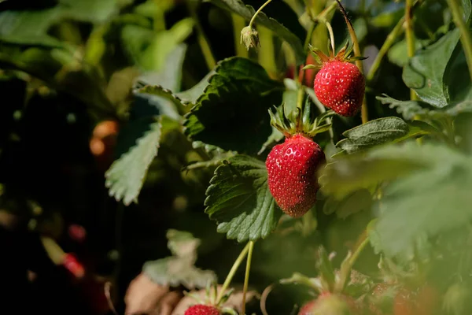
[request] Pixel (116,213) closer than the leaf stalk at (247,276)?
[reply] nope
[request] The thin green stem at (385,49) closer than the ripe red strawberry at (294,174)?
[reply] nope
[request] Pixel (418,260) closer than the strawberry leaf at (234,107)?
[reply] yep
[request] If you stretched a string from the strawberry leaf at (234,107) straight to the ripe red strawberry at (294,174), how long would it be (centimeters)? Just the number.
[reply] 6.7
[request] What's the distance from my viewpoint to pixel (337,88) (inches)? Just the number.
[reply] 14.4
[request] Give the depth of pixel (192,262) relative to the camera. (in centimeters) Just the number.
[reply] 49.8
